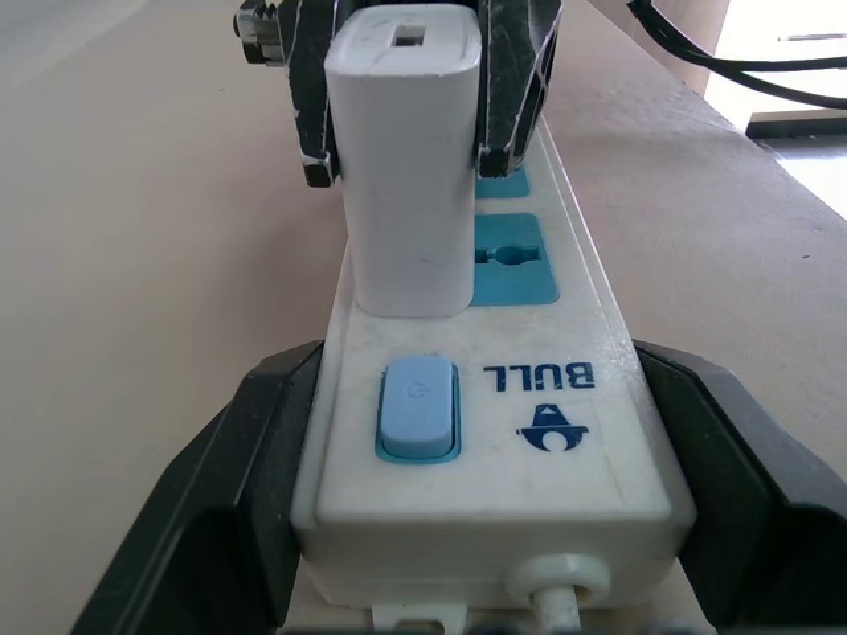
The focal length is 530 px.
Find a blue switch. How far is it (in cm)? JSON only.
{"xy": [418, 404], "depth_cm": 8.0}
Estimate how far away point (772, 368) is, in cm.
12.7
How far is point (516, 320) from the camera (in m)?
0.098
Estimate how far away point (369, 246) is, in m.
0.090
